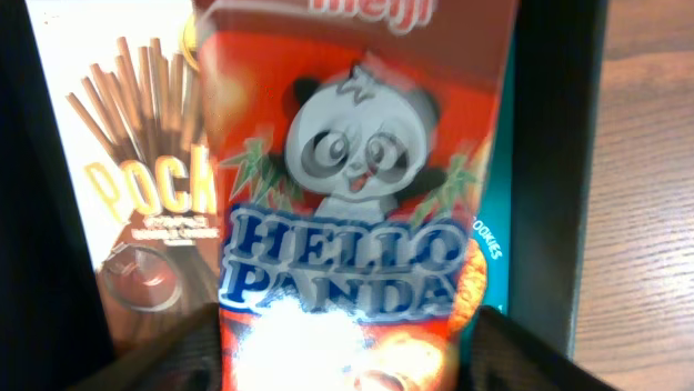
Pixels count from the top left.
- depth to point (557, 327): 5 in
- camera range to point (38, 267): 6 in
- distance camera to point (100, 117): 5 in
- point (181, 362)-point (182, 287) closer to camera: point (181, 362)
